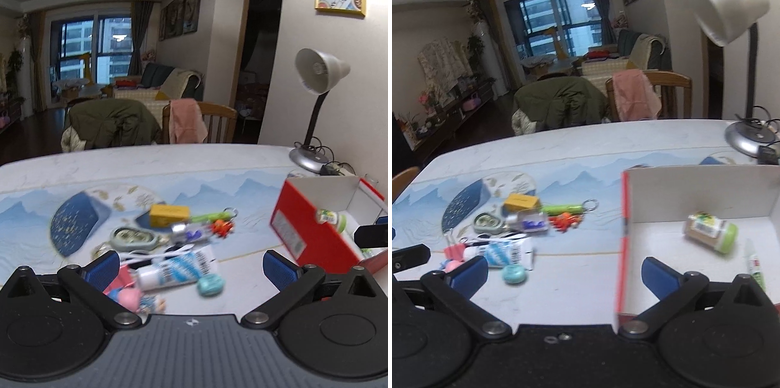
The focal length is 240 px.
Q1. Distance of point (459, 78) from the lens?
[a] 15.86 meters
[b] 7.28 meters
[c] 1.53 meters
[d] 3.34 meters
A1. d

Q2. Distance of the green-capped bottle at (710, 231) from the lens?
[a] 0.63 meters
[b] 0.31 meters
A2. b

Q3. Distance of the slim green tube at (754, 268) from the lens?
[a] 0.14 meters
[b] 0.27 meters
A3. b

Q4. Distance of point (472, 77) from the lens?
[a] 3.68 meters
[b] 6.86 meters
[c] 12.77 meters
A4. a

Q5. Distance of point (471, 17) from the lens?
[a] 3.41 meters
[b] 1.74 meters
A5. a

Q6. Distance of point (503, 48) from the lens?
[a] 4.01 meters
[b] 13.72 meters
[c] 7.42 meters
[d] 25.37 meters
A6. a

